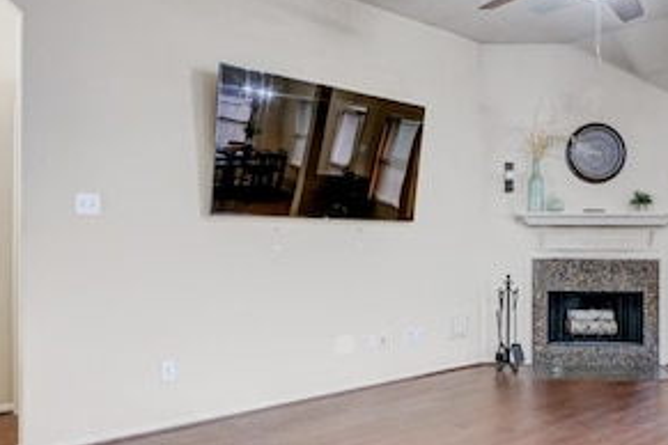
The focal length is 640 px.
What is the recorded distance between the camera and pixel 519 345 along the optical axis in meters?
5.68

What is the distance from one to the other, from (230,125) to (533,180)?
2.82 m

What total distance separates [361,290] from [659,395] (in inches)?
95.4

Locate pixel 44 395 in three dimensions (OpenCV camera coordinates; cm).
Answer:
(-148, 94, 384)

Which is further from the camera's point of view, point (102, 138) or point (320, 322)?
point (320, 322)

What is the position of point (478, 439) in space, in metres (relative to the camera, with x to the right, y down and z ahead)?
(0.87, 1.28, 3.63)

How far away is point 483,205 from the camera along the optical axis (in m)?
5.83

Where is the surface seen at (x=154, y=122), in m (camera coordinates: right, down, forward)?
(-1.01, -0.60, 4.20)

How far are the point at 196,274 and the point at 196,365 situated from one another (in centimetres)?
58

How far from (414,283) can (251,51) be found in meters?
2.21

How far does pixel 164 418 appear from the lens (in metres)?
4.19

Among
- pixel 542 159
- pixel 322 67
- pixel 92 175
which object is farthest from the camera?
pixel 542 159

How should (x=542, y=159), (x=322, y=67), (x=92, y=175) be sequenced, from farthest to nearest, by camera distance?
(x=542, y=159), (x=322, y=67), (x=92, y=175)

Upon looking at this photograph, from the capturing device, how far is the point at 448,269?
5.58 m

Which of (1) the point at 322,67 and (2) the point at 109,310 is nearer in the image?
(2) the point at 109,310

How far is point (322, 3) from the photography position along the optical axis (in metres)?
4.83

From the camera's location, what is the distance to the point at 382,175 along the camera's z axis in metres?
5.06

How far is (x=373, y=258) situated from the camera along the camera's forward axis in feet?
16.8

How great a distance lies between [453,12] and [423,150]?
1.14 m

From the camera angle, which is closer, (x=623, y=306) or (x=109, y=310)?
(x=109, y=310)

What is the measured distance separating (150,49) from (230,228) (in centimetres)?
119

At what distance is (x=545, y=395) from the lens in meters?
4.53

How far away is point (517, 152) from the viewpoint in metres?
5.78
